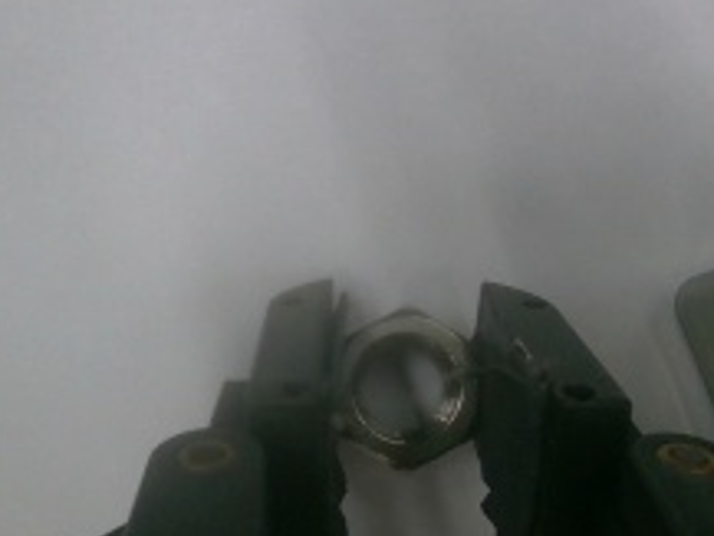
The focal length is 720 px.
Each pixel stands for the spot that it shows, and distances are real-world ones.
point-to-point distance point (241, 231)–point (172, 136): 20 millimeters
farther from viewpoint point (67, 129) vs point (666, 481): point (67, 129)
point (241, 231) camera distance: 115 millimeters
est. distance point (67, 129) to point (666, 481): 101 millimeters
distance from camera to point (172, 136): 118 millimeters
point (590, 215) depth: 117 millimeters
